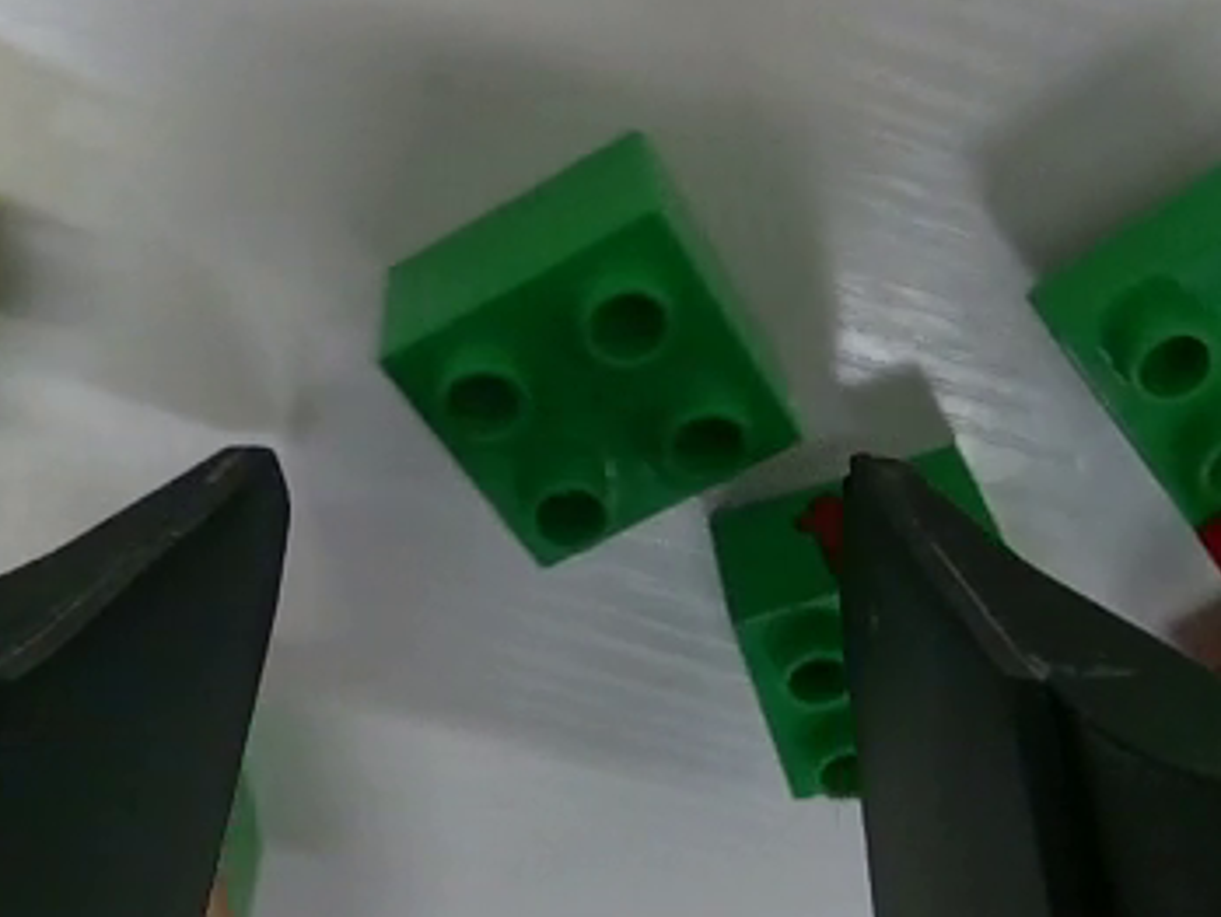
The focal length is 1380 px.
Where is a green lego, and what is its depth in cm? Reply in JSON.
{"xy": [572, 341], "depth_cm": 13.1}
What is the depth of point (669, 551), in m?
0.171
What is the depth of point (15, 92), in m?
0.136
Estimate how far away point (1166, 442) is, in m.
0.142
